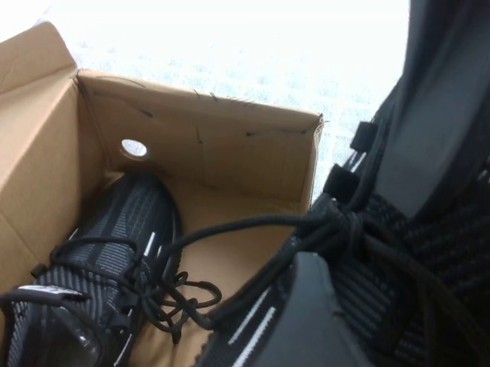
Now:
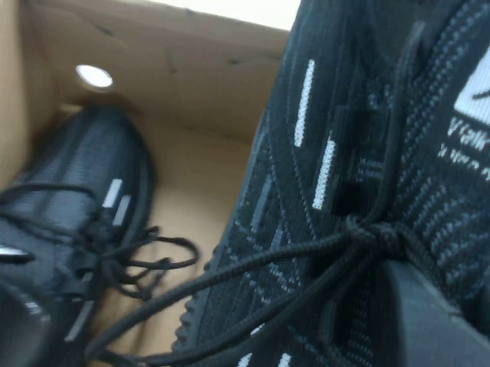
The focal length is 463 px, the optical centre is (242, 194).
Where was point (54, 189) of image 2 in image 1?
[104, 242]
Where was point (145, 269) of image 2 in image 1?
[174, 308]
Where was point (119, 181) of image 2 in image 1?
[156, 234]
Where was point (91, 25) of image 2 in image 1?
[134, 109]
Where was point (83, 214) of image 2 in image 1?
[127, 262]
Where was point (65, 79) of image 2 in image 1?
[110, 150]
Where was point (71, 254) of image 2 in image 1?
[117, 294]
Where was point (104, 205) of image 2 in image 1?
[144, 254]
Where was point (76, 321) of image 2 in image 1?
[122, 350]
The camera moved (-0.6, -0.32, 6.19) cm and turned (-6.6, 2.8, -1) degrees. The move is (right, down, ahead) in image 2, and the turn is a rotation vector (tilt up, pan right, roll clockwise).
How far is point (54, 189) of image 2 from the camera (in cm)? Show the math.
Same point in image 1: (104, 242)
Lens distortion: small
Without the rotation = (104, 242) rotated by (6.6, -2.8, 1) degrees = (79, 186)
Parallax in x = 79 − 54 = 25 px
Pixels from centre = 79 − 242 = -163 px
Depth = (focal length × move right − pixels from centre × move ahead) ÷ parallax = (463 × (-0.6) − (-163) × 6.19) ÷ 25 = (-277.8 − (-1008.97)) ÷ 25 = 731.17 ÷ 25 = 29.2 cm
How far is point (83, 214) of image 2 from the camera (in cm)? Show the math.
Same point in image 1: (127, 262)
Lens distortion: small
Without the rotation = (127, 262) rotated by (6.6, -2.8, 1) degrees = (103, 207)
Parallax in x = 103 − 83 = 20 px
Pixels from centre = 103 − 242 = -139 px
Depth = (focal length × move right − pixels from centre × move ahead) ÷ parallax = (463 × (-0.6) − (-139) × 6.19) ÷ 20 = (-277.8 − (-860.41)) ÷ 20 = 582.61 ÷ 20 = 29.1 cm
